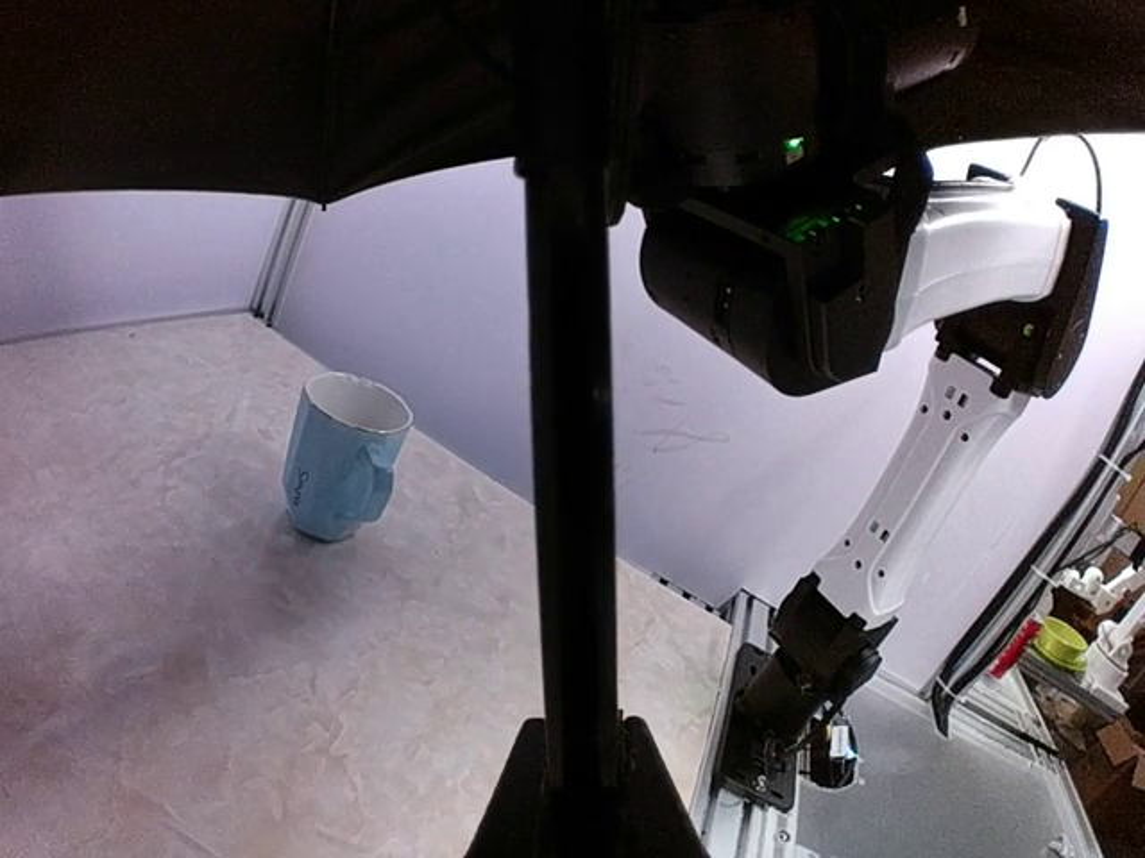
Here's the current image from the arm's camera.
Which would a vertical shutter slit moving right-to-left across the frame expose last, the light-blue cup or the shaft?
The light-blue cup.
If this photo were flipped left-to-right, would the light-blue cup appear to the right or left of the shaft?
Right.
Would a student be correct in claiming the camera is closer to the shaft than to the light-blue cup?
Yes.
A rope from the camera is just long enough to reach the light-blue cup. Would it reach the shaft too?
Yes.
